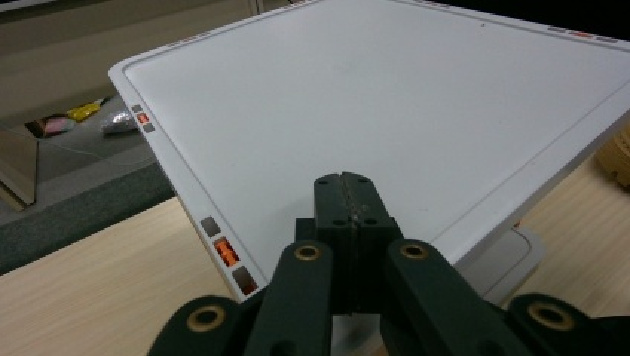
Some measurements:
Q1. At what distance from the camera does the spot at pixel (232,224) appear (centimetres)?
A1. The camera sees the spot at pixel (232,224) at a depth of 10.3 centimetres.

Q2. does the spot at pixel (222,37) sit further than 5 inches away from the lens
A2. Yes

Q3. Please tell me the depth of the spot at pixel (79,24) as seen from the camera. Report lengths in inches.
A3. Measured from the camera, the spot at pixel (79,24) is 46.3 inches away.

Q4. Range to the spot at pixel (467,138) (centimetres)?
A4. The camera sees the spot at pixel (467,138) at a depth of 14.0 centimetres.

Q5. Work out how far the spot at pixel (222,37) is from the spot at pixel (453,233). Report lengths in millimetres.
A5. The segment joining the spot at pixel (222,37) and the spot at pixel (453,233) has a length of 247 millimetres.

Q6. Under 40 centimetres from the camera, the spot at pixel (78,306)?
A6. Yes

